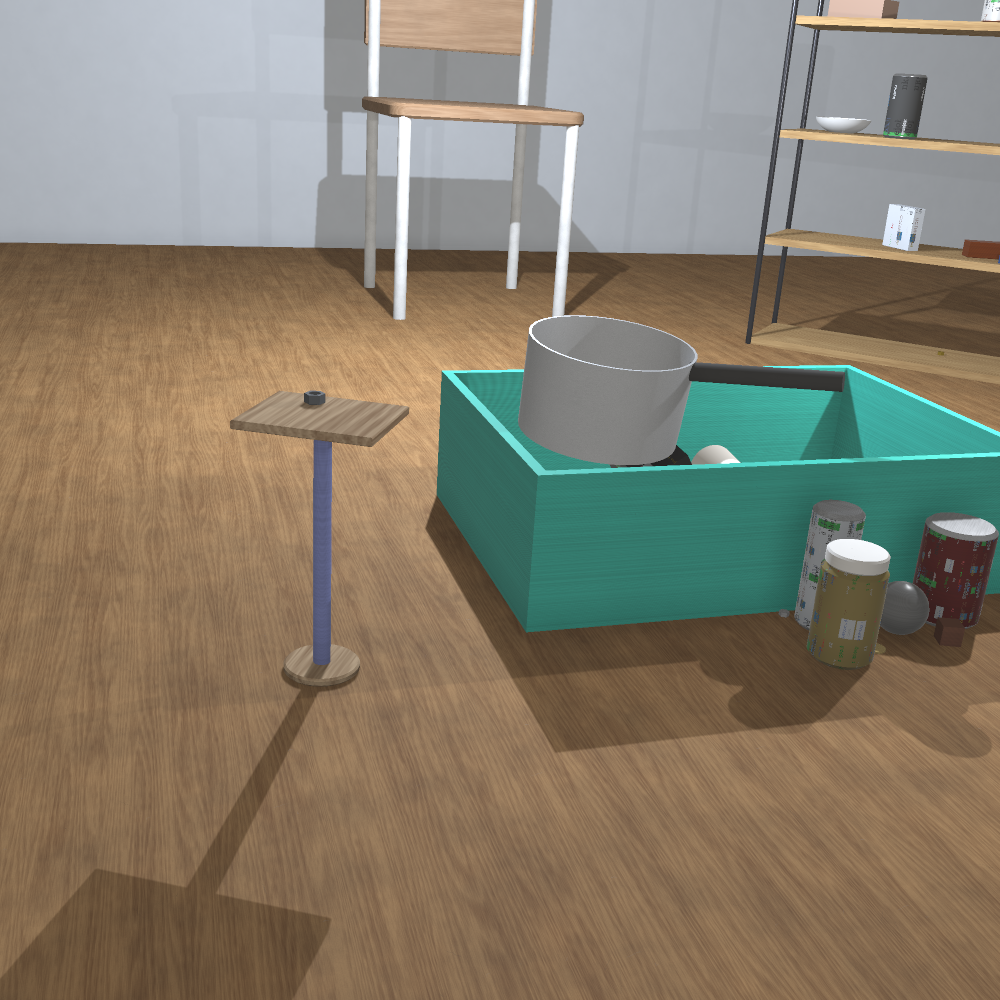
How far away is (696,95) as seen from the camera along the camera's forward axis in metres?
3.612

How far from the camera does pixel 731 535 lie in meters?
1.177

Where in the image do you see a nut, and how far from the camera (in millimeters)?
(314, 397), 986 millimeters

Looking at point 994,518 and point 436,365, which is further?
point 436,365

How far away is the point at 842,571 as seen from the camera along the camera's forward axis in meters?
1.083

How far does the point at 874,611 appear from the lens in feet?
3.574

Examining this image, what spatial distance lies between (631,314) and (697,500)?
1669 mm

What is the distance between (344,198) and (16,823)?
2844 mm

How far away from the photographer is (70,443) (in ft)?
5.287

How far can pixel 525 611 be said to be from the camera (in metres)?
1.147

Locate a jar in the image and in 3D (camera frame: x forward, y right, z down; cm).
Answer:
(849,604), at (108.4, 33.6, 10.1)

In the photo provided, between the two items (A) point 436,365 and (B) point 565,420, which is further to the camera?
(A) point 436,365

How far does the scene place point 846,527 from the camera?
3.736 feet

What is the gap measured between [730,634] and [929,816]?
0.315 metres

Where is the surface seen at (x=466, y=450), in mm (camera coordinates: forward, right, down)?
(1344, -40, -59)

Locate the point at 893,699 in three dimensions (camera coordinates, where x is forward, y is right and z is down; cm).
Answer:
(106.5, 37.2, 18.8)

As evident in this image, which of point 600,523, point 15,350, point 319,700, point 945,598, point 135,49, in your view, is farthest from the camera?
point 135,49

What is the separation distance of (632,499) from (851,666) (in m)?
0.269

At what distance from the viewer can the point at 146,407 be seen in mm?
1796
